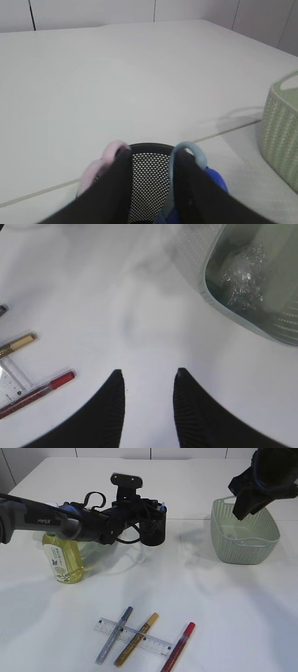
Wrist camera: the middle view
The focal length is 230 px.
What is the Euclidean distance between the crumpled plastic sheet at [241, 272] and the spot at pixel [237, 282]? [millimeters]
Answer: 13 millimeters
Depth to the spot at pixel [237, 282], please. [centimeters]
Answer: 30.4 centimeters
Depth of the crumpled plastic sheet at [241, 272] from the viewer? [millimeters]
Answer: 297 millimeters
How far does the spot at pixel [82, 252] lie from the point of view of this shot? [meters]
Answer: 0.334 meters
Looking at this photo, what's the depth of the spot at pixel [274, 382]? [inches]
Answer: 13.1 inches
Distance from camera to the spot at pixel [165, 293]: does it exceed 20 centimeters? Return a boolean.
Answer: true
